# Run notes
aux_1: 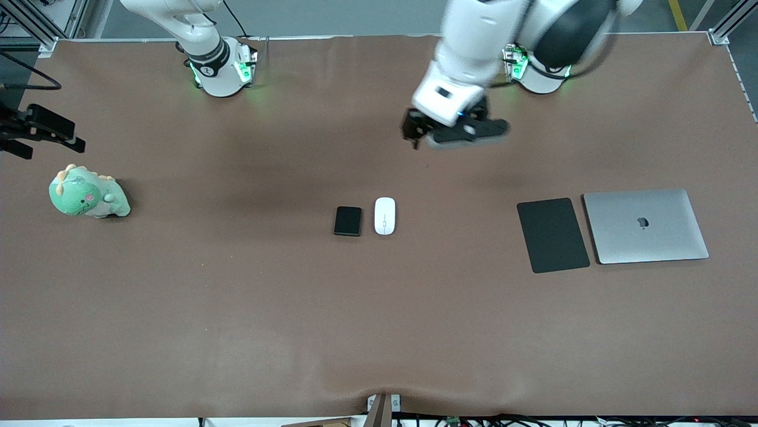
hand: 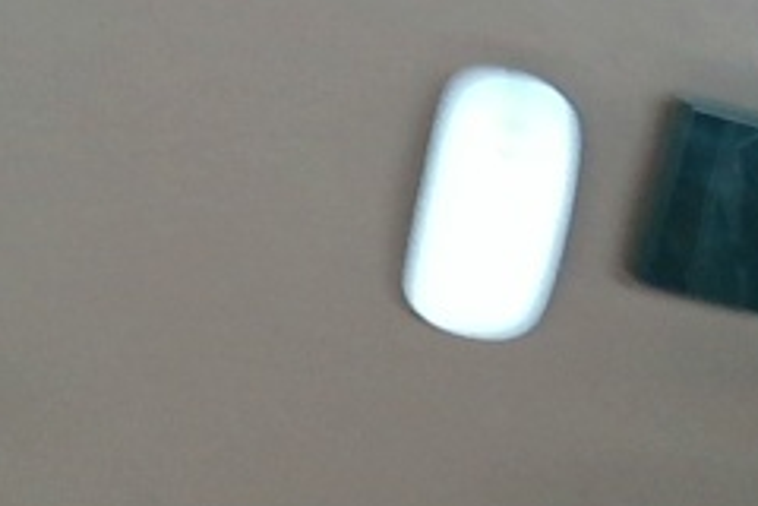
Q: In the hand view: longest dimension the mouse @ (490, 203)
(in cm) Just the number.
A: 11
